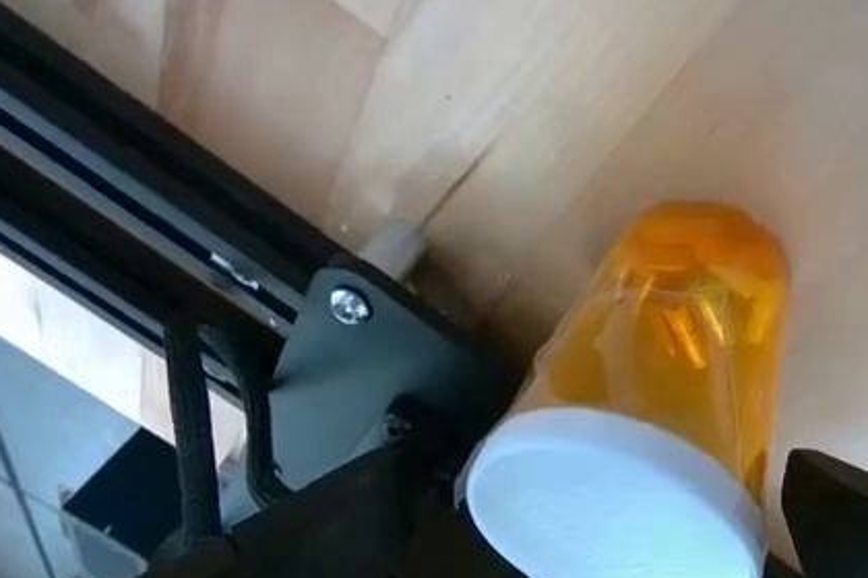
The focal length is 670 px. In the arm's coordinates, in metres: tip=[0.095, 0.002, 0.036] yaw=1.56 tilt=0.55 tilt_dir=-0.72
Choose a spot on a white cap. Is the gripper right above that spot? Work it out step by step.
White cap: at (656, 436)
Spot straight below the gripper: (667, 297)
Gap right in the image ≈ 0.010 m
Gap up in the image ≈ 0.023 m (measured in the arm's xy plane; from this camera angle, the point appears below the landing spot)
Image right, in the arm's axes = (cos(yaw), sin(yaw)) = (cos(1.56), sin(1.56)) = (0.011, 1.000)
Image up, in the arm's axes = (-sin(yaw), cos(yaw)) = (-1.000, 0.011)
Move = gap right · image right + gap up · image up = 0.010 · (0.011, 1.000) + 0.023 · (-1.000, 0.011) = (-0.023, 0.010) m
New position = tip + move = (0.095, 0.002) + (-0.023, 0.010) = (0.072, 0.012) m
Length of the move = √((-0.023)² + 0.010²) = 0.025 m
Lined up (within 0.02 m)? 0.025 ≥ 0.02, so no
